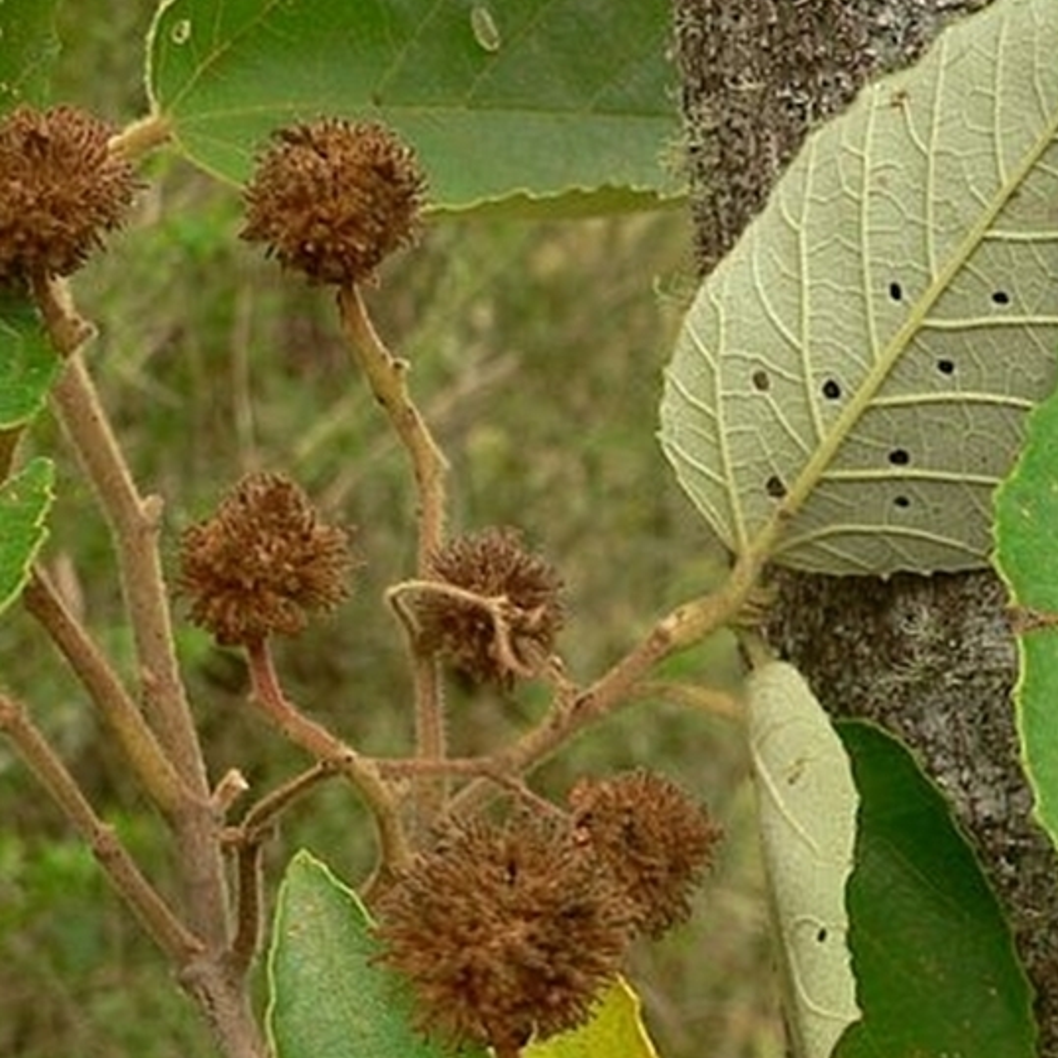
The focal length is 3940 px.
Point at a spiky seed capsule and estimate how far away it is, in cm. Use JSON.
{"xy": [504, 933], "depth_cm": 33.4}
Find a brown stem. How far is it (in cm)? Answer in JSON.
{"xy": [142, 618], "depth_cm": 40.2}
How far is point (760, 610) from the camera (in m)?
0.385
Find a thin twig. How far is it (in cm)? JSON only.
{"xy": [425, 490], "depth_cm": 39.8}
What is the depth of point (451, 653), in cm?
40.2
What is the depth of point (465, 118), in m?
0.448
